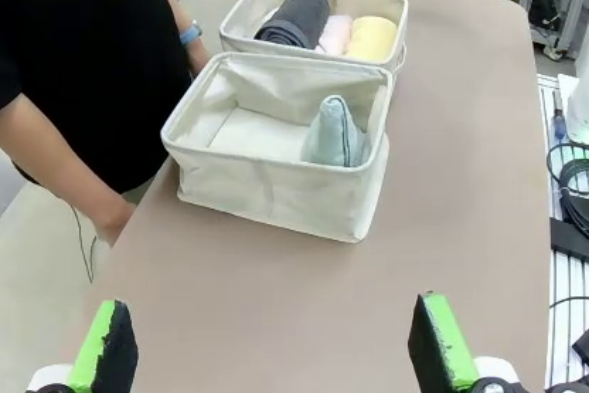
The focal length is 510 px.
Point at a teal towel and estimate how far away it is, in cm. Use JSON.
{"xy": [336, 144], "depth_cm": 59.0}
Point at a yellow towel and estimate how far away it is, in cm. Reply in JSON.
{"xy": [373, 34], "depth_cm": 83.8}
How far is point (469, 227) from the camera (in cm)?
68.3
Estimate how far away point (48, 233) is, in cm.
182.0
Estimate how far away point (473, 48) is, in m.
0.965
